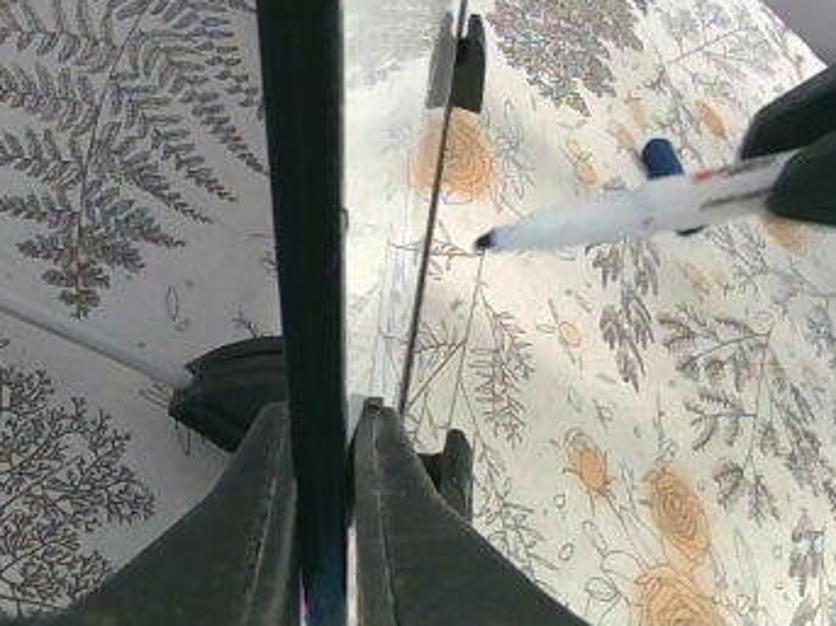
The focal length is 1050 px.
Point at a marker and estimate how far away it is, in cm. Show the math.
Position in the image: (681, 203)
Opposite edges: (476, 247), (774, 182)
Apparent size = √((774 - 476)² + (247 - 182)²) = 305 px
Actual size ≈ 5.4 cm
Distance = focal length · actual size / apparent size = 1050 · 5.4 / 305 = 18.6 cm
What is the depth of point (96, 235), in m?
0.24
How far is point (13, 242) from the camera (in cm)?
22.9
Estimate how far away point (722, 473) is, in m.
0.35
